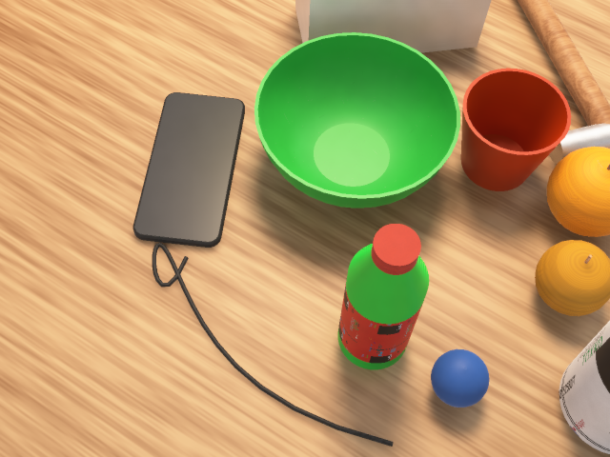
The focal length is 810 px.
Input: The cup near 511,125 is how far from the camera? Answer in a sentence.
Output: I'd say 72.3 centimetres.
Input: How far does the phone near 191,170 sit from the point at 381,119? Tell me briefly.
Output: Estimated: 17.8 centimetres.
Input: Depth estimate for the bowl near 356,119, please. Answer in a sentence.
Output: Its depth is about 73.9 centimetres.
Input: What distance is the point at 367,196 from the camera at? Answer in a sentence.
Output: I'd say 62.6 centimetres.
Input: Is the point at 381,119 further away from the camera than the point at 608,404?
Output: Yep.
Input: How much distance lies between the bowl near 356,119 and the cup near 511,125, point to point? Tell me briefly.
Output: Approximately 13.8 centimetres.
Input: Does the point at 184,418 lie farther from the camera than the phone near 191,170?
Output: Nope.
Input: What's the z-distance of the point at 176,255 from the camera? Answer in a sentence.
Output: Its depth is about 67.2 centimetres.
